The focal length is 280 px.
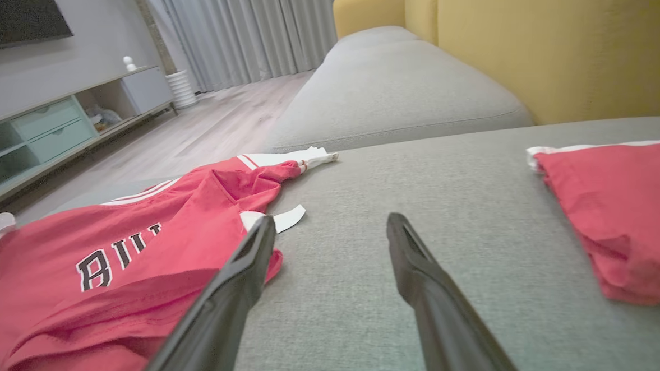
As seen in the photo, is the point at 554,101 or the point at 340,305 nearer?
the point at 340,305

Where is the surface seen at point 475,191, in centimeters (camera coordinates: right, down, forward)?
(12.7, 0.5, 24.2)

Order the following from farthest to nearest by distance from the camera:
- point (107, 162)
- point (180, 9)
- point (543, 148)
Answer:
point (180, 9)
point (107, 162)
point (543, 148)

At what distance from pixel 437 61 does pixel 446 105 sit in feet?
1.15

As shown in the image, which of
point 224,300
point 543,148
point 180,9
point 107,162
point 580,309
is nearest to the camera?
point 224,300

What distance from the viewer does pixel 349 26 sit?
98.69 inches

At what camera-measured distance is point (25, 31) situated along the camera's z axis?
178.6 cm

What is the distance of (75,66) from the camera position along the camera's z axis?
2.18 m

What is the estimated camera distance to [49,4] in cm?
196.2

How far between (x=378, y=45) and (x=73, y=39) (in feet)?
8.23

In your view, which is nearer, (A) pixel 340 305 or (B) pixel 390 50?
(A) pixel 340 305

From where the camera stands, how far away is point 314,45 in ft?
11.07

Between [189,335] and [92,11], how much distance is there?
3.46 m

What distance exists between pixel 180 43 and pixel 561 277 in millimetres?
4291

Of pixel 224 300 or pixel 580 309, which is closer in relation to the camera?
pixel 224 300

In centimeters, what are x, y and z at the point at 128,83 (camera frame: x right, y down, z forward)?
(-167.1, -85.1, 228.7)

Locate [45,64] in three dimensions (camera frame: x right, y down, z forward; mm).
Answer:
(-2084, -895, 1953)

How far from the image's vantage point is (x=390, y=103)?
587 millimetres

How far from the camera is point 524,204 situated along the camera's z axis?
0.712 ft

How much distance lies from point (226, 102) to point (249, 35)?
1.07m

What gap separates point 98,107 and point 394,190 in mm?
2867

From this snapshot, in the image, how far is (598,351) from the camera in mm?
125

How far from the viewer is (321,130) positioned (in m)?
0.58
